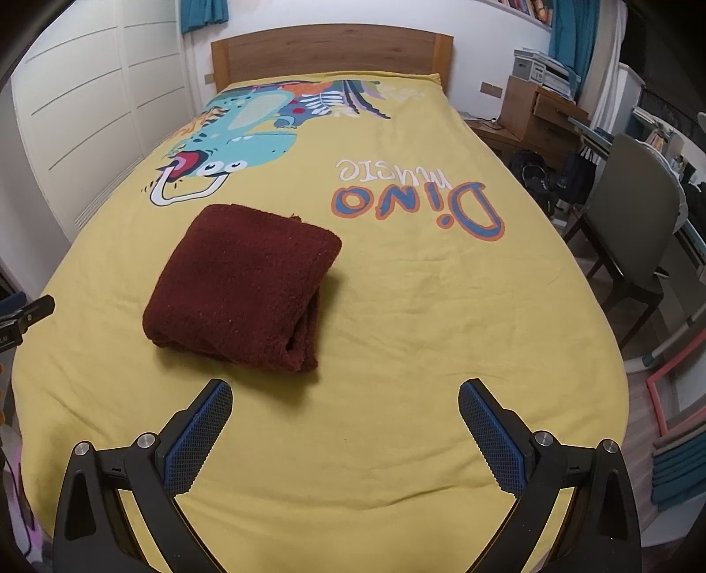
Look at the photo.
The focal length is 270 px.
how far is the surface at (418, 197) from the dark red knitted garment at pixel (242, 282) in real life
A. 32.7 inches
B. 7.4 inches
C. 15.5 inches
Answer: C
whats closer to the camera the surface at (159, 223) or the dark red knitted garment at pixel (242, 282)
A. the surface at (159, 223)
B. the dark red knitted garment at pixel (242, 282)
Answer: B
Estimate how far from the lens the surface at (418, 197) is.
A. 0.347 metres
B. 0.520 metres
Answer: B
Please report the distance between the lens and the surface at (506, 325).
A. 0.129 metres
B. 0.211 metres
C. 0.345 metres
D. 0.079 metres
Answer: C
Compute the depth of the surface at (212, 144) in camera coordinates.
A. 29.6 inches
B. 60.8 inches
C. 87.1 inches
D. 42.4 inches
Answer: A
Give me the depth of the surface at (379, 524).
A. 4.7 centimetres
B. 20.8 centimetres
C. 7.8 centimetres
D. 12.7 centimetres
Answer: B
